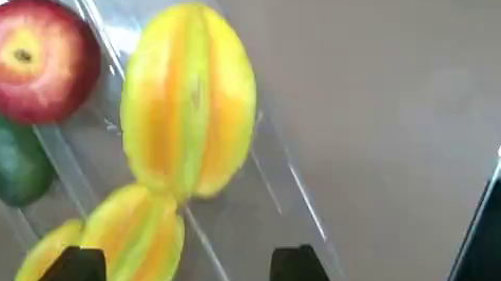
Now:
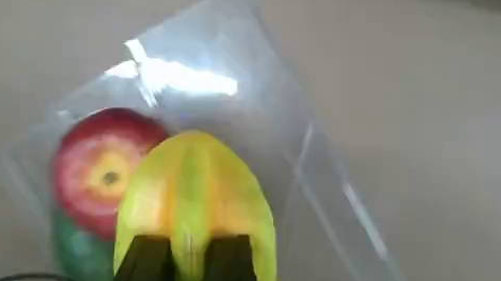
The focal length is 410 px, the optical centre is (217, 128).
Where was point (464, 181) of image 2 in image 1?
[384, 122]
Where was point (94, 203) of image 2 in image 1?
[3, 78]
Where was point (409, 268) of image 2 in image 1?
[328, 201]
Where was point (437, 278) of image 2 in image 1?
[353, 211]
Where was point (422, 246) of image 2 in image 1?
[341, 181]
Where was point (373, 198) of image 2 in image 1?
[299, 132]
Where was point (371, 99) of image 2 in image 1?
[303, 36]
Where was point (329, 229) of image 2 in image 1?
[255, 159]
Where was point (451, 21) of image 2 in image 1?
out of view
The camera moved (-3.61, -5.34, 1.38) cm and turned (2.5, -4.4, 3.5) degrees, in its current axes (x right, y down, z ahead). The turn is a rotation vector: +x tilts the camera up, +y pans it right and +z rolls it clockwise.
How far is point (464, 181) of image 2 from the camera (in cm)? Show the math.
Same point in image 1: (384, 122)
Lens distortion: small
Without the rotation = (384, 122) rotated by (-2.5, 4.4, -3.5) degrees = (422, 128)
Disparity in y = 128 - 181 = -53 px
Pixels from centre = 128 - 128 = 0 px
Depth = (focal length * move down - pixels from centre * move ahead) / disparity = (410 * (-5.34) - 0 * 1.38) / (-53) = (-2189.4 - 0) / (-53) = -2189.4 / (-53) = 41.3 cm
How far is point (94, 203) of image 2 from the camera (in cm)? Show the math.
Same point in image 1: (3, 78)
Lens distortion: small
Without the rotation = (3, 78) rotated by (-2.5, 4.4, -3.5) degrees = (40, 109)
Disparity in y = 109 - 203 = -94 px
Pixels from centre = 109 - 128 = -19 px
Depth = (focal length * move down - pixels from centre * move ahead) / disparity = (410 * (-5.34) - (-19) * 1.38) / (-94) = (-2189.4 - (-26.22)) / (-94) = -2163.18 / (-94) = 23.0 cm
